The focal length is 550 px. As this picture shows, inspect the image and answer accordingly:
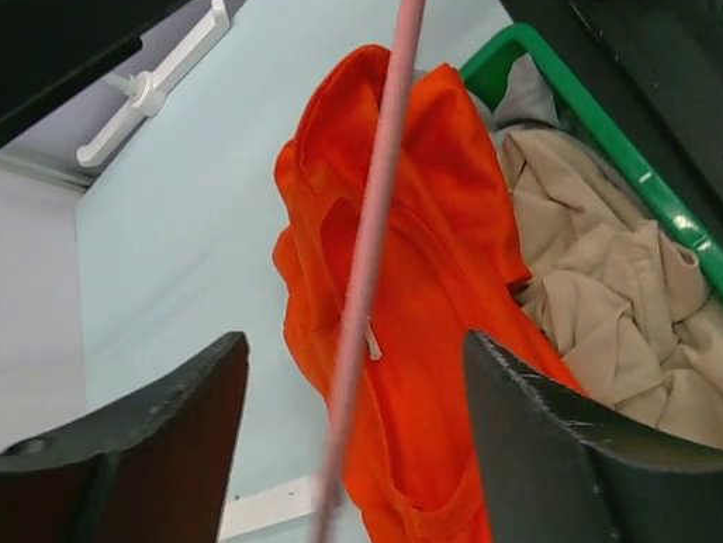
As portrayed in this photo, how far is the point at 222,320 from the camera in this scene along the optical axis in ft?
1.923

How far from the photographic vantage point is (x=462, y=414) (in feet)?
0.946

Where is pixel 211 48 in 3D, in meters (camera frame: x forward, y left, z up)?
(0.714, 0.194, 0.289)

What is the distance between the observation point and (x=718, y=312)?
0.261 m

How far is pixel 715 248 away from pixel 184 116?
2.129 feet

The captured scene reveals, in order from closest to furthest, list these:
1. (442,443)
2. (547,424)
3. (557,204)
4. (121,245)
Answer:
(547,424)
(442,443)
(557,204)
(121,245)

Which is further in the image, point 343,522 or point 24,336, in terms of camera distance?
point 24,336

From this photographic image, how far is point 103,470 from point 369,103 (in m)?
0.320

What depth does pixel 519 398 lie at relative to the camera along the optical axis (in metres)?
0.098

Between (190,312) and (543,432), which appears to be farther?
(190,312)

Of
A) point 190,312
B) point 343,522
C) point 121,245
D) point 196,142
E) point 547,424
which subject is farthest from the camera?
point 121,245

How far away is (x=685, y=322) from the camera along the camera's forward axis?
271mm

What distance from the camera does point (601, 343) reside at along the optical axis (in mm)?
282

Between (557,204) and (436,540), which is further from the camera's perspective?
(557,204)

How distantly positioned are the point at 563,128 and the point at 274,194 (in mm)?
315

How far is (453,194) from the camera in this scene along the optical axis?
333 mm

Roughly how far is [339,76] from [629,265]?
0.207 metres

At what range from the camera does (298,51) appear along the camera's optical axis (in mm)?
595

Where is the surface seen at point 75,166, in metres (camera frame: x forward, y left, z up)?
(0.910, 0.476, 0.174)

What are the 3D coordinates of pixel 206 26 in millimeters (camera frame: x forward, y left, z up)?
(697, 197, 311)

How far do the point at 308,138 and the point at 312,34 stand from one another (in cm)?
28.7

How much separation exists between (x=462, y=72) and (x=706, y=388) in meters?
0.239

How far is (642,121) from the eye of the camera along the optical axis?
13.84 inches
